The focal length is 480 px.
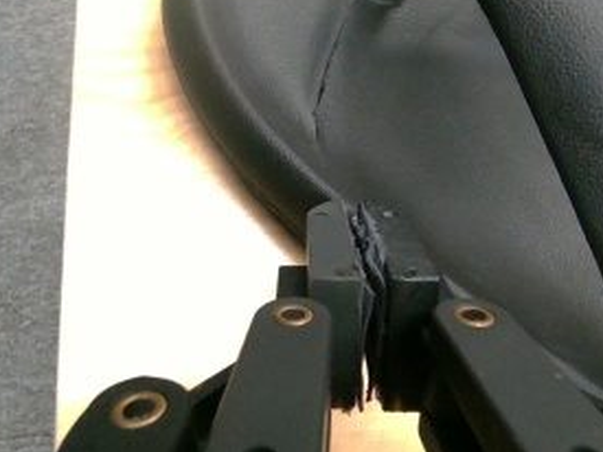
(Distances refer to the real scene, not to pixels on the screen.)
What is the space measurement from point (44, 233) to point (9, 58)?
342 mm

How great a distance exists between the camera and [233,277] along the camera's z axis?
0.404ft

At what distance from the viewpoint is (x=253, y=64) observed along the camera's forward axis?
0.125 m

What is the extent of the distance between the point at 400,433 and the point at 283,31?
114mm

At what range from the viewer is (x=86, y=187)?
12.5 centimetres

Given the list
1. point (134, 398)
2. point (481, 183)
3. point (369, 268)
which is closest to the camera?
point (134, 398)

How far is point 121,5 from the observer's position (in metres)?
0.143

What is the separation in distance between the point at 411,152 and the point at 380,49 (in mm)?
38

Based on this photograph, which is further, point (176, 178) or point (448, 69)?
point (448, 69)

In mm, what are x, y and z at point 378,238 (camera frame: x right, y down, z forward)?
(15, 2, 90)

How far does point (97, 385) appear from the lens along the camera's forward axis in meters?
0.111

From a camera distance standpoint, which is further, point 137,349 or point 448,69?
point 448,69

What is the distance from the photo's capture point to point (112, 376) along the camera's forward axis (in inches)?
4.40

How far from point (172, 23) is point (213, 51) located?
0.083 ft

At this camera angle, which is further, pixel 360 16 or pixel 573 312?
pixel 360 16

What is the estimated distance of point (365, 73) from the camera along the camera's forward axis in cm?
14.4

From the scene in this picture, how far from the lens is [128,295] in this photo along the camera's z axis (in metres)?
0.118

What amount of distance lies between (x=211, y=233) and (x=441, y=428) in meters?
0.076

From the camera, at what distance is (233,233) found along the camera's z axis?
127 millimetres

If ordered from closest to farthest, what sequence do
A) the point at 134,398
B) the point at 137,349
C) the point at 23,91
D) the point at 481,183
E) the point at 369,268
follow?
the point at 134,398
the point at 369,268
the point at 137,349
the point at 481,183
the point at 23,91

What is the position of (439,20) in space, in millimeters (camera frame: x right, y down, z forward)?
(45, -67, 156)

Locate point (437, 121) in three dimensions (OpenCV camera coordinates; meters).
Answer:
(0.040, -0.031, 0.142)
